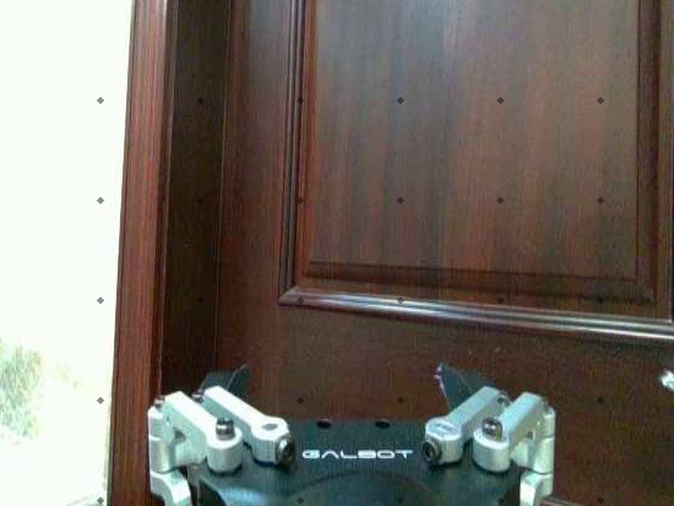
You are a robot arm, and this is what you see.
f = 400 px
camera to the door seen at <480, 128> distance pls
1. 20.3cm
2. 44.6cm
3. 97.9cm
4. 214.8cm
2

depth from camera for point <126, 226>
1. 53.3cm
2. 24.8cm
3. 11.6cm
1

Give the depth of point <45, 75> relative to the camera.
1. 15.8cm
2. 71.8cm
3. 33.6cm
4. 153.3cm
2

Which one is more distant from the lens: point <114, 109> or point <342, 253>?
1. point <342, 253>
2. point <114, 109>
2

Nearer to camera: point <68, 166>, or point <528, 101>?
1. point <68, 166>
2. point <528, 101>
2

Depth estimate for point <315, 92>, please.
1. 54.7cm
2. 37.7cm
1

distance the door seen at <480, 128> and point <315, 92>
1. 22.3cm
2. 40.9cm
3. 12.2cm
1

